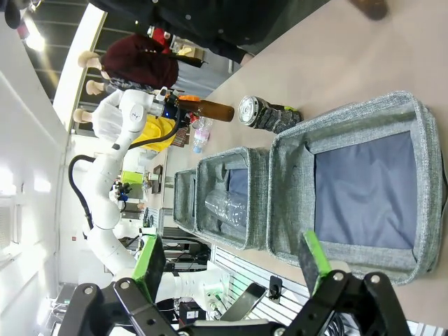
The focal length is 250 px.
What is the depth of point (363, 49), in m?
0.36
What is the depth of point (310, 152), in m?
0.46
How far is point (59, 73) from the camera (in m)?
4.57
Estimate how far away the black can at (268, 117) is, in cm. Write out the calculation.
Physical size ≈ 5.2 cm
Opposite edges: (265, 130), (273, 104)
Size in pixels = √((273 − 265)² + (130 − 104)²) = 27 px
Distance = focal length × physical size ÷ size in pixels = 250 × 5.2 ÷ 27 = 48.1 cm
